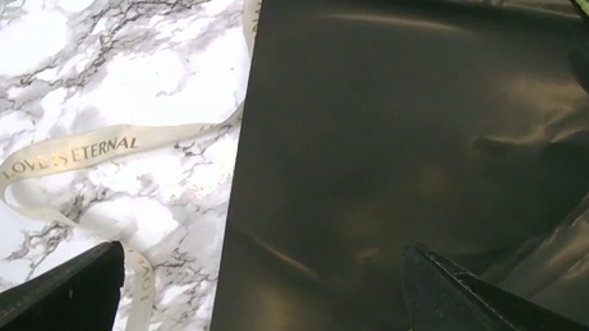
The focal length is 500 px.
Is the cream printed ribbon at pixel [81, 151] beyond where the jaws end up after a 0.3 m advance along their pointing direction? No
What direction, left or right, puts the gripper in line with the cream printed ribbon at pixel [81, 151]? Left
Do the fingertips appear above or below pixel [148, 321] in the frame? Above
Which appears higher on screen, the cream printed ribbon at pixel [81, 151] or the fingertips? The cream printed ribbon at pixel [81, 151]
